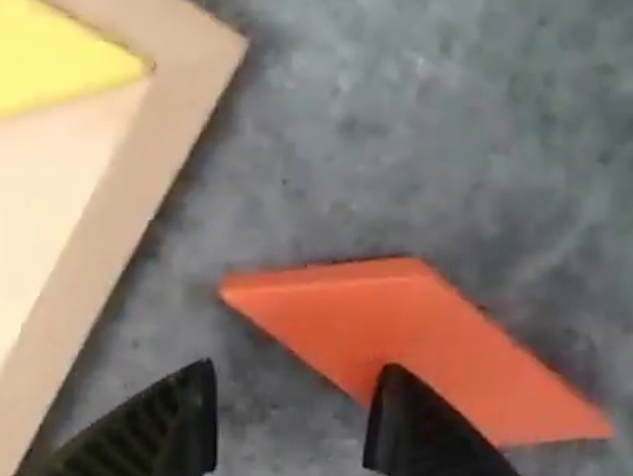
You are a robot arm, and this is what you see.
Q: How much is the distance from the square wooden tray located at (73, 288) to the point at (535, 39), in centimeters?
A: 8.4 centimeters
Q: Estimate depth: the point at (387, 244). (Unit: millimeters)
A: 125 millimeters
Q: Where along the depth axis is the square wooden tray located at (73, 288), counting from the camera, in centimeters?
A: 11.2 centimeters
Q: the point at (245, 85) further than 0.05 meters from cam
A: yes
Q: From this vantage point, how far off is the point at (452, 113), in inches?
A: 4.8 inches
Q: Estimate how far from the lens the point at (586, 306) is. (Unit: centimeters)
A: 13.3 centimeters
